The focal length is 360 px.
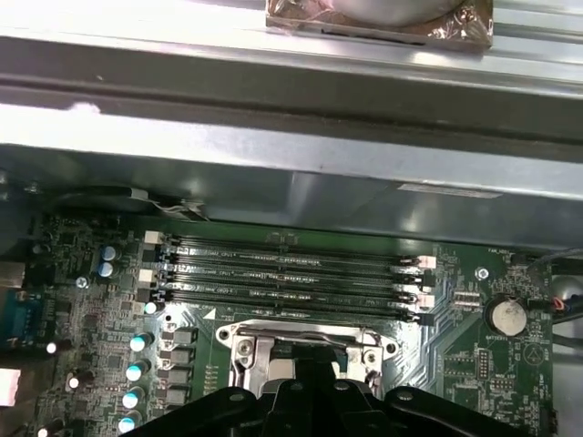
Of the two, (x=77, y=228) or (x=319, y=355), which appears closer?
(x=319, y=355)

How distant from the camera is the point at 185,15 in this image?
239 mm

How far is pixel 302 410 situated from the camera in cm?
9.3

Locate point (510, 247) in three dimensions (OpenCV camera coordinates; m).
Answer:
(0.130, 0.014, 0.210)

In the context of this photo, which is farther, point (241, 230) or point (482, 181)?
point (241, 230)

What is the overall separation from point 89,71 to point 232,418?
3.49 inches

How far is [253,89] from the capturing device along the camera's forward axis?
0.204 ft

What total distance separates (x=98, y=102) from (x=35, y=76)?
1.1 centimetres

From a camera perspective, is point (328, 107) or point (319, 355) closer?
point (328, 107)

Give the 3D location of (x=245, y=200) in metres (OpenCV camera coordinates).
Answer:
(-0.021, -0.011, 0.167)

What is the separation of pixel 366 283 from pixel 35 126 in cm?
17.9

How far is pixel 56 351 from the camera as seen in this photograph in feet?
0.622

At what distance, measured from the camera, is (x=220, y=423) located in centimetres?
9.4

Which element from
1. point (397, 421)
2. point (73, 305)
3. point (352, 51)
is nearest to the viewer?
point (397, 421)

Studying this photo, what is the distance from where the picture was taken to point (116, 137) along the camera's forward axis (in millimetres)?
62

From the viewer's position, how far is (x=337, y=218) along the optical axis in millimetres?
176

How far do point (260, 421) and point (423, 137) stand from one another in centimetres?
8.7

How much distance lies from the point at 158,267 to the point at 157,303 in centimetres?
2.2

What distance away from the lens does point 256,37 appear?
0.792ft

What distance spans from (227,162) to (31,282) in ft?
0.589

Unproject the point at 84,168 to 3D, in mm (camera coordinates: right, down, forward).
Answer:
(-76, -20, 133)

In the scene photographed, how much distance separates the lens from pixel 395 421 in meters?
0.105

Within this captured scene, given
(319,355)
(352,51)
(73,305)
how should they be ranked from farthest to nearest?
(352,51)
(73,305)
(319,355)
